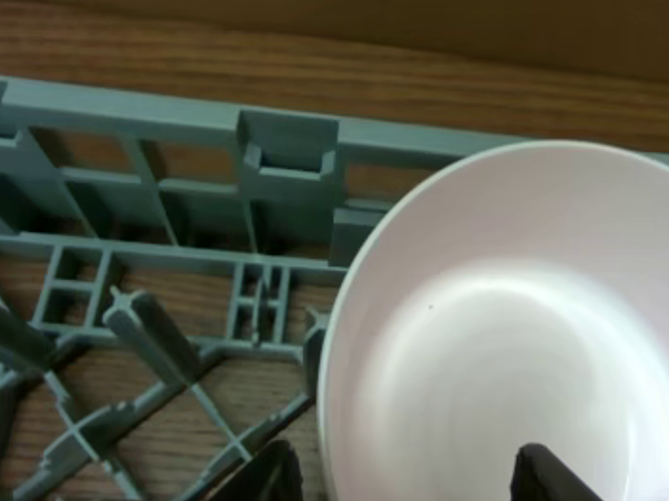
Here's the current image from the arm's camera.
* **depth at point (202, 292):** 26.6 centimeters
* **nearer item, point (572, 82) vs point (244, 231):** Point (244, 231)
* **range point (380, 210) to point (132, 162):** 8.2 centimeters
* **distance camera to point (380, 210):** 21.4 centimeters
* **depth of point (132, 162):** 20.9 centimeters
